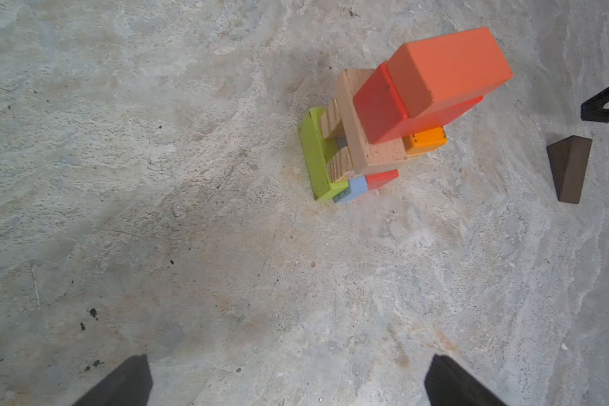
> Which is further off, the orange block @ column 446, row 69 or the dark brown block @ column 571, row 151?
the dark brown block
> How much length does the dark brown block @ column 571, row 151 have?
roughly 63 millimeters
> Tell me the distance between the orange block @ column 446, row 69 and the dark brown block @ column 571, row 151.
roughly 282 millimeters
